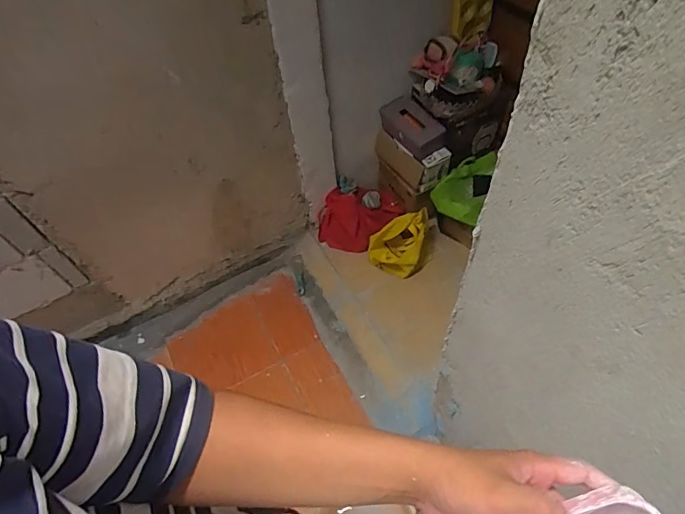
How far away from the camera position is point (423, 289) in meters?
1.53

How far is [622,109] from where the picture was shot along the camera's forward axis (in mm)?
381

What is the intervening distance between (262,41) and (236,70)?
0.398 ft

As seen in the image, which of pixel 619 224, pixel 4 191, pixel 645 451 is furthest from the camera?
pixel 4 191

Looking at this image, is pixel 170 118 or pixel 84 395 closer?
pixel 84 395

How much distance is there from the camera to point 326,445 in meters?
0.36

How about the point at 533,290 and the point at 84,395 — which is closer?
the point at 84,395

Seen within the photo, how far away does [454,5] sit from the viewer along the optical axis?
4.863 feet

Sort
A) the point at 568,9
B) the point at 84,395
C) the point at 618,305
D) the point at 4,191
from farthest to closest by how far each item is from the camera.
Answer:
the point at 4,191, the point at 618,305, the point at 568,9, the point at 84,395

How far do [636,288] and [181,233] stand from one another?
1.43 m

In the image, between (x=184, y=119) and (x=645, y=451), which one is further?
(x=184, y=119)

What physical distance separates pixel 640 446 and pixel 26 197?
138.2 cm

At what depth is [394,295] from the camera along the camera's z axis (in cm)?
157.8

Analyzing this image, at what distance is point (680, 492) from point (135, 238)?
58.85 inches

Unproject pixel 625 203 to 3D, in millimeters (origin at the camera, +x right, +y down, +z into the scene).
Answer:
(277, -52, 416)

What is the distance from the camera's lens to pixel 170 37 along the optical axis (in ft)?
3.46

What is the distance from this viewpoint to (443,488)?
0.33m

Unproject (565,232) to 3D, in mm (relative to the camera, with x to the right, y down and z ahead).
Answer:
(264, -29, 507)

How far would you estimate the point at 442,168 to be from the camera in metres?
1.62

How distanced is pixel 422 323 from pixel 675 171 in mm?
1149

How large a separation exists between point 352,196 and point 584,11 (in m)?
1.38

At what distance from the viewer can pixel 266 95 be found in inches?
51.82

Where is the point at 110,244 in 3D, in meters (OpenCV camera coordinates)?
(-0.723, -0.038, 1.424)
